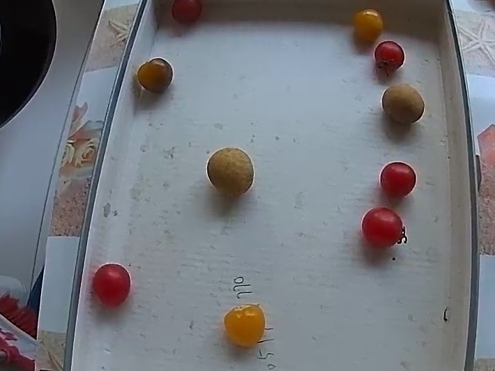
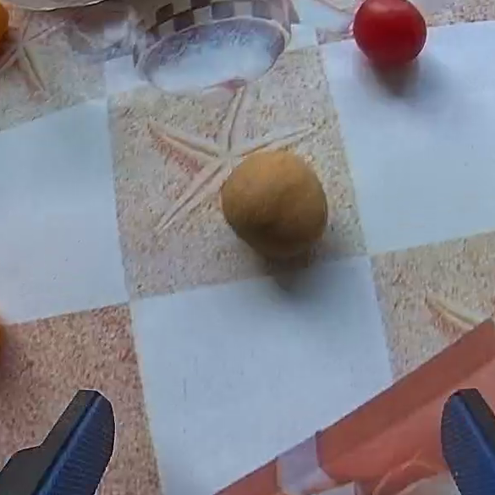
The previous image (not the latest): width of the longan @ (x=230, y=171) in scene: 26 millimetres.
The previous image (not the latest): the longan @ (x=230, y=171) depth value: 229 millimetres.
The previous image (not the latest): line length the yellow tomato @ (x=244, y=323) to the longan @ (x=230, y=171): 81 millimetres.
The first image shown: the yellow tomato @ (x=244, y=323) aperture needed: 22 millimetres.
